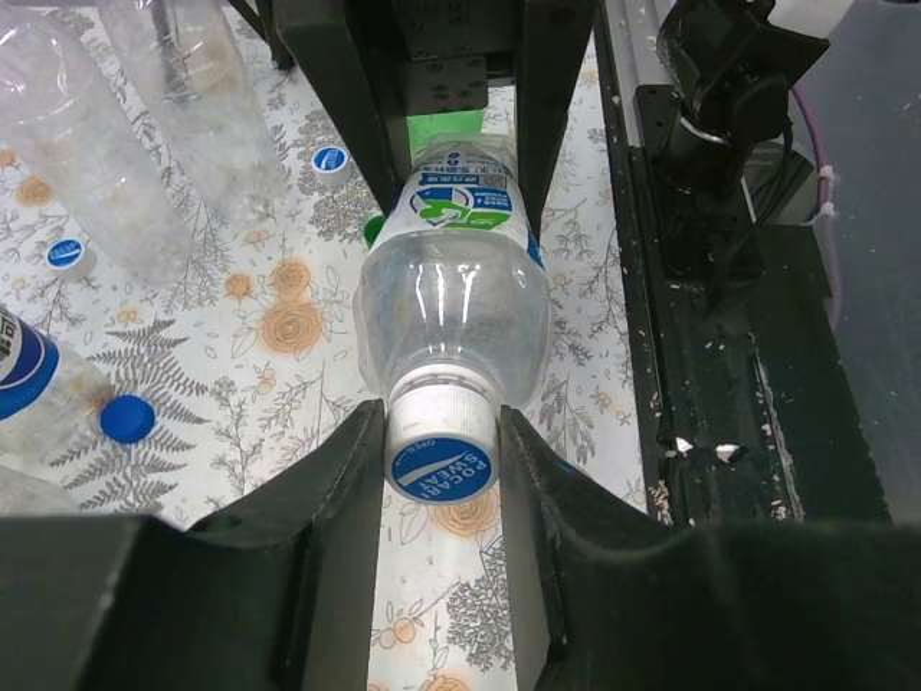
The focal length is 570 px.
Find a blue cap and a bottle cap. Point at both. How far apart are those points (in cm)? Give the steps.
Blue cap: at (125, 418), depth: about 35.8 cm
Bottle cap: at (331, 161), depth: about 44.6 cm
Difference across the image: about 22.4 cm
Depth difference = 44.6 - 35.8 = 8.8 cm
Straight-line distance = sqrt(difference across the image^2 + depth difference^2) = sqrt(22.4^2 + 8.8^2) = 24.1 cm
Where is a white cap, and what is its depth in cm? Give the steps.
Pixel: (442, 416)
Edge pixels: (441, 366), (441, 504)
Size in the image = 504 - 366 = 138 px
Actual size: about 3.5 cm
Distance = focal length * actual size / size in the image = 570 * 3.5 / 138 = 14.5 cm
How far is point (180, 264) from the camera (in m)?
0.418
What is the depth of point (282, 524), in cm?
7.3
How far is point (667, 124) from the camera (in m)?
0.471
